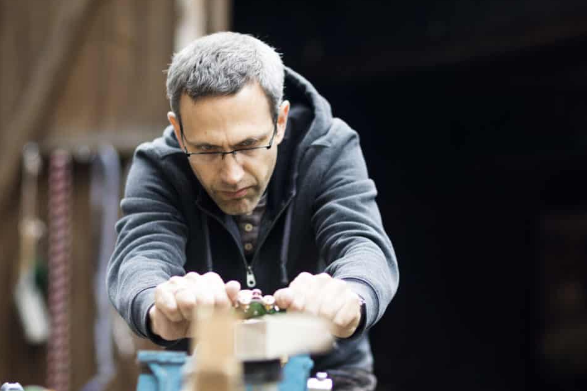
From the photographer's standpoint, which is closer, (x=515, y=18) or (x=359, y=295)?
(x=359, y=295)

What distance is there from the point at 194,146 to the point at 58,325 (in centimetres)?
538

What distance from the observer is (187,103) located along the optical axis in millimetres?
4401

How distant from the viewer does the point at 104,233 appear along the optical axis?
970 centimetres

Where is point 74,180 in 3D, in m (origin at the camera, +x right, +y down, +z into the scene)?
(-0.90, -0.06, 9.87)

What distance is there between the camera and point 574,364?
17.3 metres

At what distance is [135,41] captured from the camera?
32.1ft

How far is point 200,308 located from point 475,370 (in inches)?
555

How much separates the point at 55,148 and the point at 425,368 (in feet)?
26.2

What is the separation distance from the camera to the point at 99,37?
9.94 meters

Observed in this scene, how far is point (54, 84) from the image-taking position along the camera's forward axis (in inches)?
392

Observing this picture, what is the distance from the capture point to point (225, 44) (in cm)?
449

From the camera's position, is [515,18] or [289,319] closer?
[289,319]

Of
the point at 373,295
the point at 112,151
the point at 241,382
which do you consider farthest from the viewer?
the point at 112,151

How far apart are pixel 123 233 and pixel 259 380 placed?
1.28 meters

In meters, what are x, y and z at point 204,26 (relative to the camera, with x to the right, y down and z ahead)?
(-0.35, -0.66, 9.40)

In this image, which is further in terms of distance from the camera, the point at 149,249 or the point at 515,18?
the point at 515,18

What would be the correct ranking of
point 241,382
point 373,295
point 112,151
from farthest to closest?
point 112,151 > point 373,295 > point 241,382

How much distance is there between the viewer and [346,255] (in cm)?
456

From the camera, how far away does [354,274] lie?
4.34 meters

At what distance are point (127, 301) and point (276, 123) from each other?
493mm

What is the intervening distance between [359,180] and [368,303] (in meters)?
0.82

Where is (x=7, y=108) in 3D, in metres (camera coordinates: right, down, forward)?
(-1.23, -0.37, 10.32)
